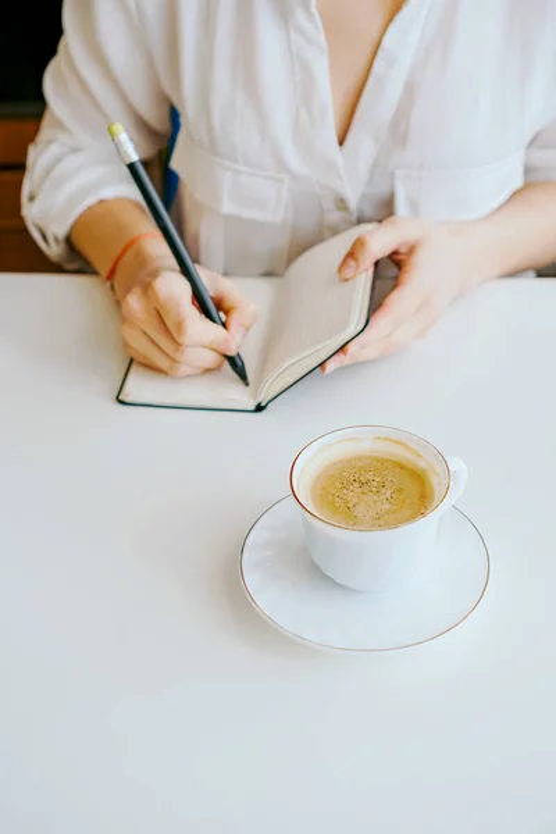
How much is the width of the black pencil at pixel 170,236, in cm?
In reality, the black pencil at pixel 170,236 is 0.6 centimetres wide.

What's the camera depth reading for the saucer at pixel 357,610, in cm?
From where the picture was taken, the saucer at pixel 357,610 is about 72.3 centimetres away.

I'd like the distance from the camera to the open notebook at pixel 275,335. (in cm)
The scene depth at the open notebook at pixel 275,335 is 93.2 centimetres.

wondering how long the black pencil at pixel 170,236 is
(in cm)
The longest side of the black pencil at pixel 170,236 is approximately 18.3 centimetres.

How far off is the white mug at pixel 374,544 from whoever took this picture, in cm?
From where the picture was taken, the white mug at pixel 374,544 is about 70.7 centimetres away.

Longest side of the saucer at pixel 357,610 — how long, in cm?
The maximum extent of the saucer at pixel 357,610 is roughly 12.6 centimetres.

